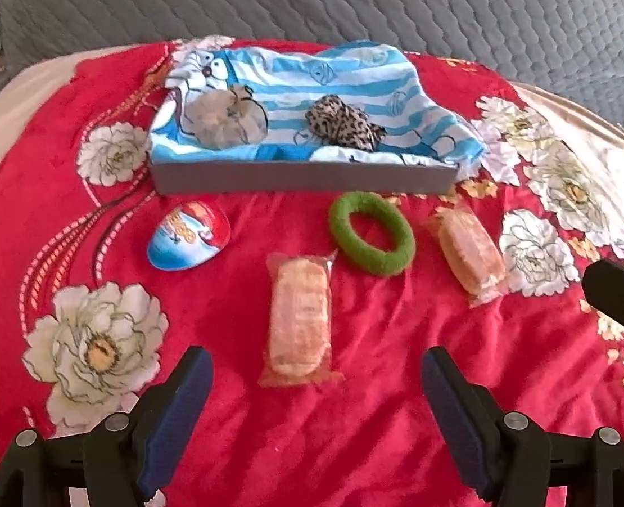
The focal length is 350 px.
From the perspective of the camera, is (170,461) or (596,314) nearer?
(170,461)

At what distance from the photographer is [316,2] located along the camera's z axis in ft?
1.783

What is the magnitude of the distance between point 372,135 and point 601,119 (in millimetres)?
802

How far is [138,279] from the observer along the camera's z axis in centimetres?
25.7

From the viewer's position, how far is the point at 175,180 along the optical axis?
298 millimetres

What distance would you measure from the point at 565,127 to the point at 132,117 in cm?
78.7

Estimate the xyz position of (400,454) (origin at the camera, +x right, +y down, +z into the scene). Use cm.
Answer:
(5.6, 12.9, 19.1)

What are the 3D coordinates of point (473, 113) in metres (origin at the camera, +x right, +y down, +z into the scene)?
(0.236, -0.208, 0.444)

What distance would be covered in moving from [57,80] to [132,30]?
0.190m

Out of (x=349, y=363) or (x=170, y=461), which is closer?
(x=170, y=461)

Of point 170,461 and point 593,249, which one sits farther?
point 593,249

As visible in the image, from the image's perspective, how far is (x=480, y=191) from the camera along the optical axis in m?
0.341

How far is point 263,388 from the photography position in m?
0.218

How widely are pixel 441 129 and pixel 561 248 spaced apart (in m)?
0.183

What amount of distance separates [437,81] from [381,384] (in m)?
0.477

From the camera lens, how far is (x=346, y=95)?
43.1cm

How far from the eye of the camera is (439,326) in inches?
9.89

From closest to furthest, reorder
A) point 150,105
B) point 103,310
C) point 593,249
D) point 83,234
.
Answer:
1. point 103,310
2. point 83,234
3. point 593,249
4. point 150,105

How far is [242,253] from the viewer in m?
0.279

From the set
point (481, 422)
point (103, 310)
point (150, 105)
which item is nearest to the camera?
point (481, 422)

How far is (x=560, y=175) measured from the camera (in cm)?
38.3

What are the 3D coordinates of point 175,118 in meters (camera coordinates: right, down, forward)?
(-0.145, -0.143, 0.330)

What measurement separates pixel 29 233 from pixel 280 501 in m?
0.304
